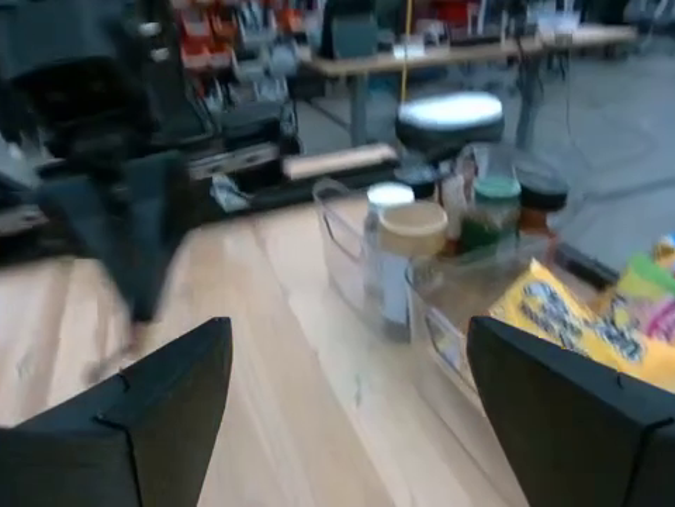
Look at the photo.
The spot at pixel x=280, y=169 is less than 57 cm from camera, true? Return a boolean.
True
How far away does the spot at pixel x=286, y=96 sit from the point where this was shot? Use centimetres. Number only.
214
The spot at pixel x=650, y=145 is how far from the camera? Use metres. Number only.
3.10
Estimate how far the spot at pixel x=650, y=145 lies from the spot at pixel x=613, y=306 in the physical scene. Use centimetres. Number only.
338
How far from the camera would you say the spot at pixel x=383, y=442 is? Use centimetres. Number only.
34
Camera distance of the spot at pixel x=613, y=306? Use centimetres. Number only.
35
